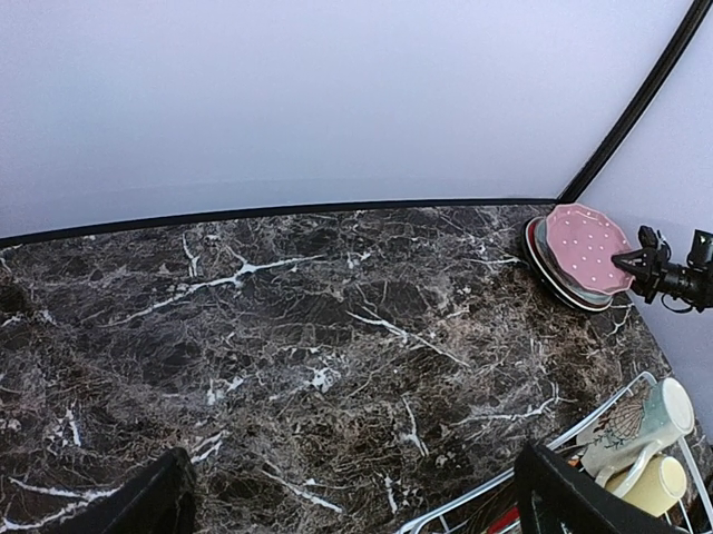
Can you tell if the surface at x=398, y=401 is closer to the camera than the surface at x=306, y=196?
yes
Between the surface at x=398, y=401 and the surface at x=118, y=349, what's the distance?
Straight-line distance, the surface at x=398, y=401 to the surface at x=118, y=349: 12.1 in.
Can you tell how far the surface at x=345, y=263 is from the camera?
Measured from the camera, the surface at x=345, y=263 is 20.0 in away.
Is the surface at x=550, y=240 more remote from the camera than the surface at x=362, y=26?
yes
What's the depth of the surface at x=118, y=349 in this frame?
In this image, the depth of the surface at x=118, y=349 is roughly 13.6 in.
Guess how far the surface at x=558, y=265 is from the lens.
The picture puts the surface at x=558, y=265 at a depth of 21.9 in.
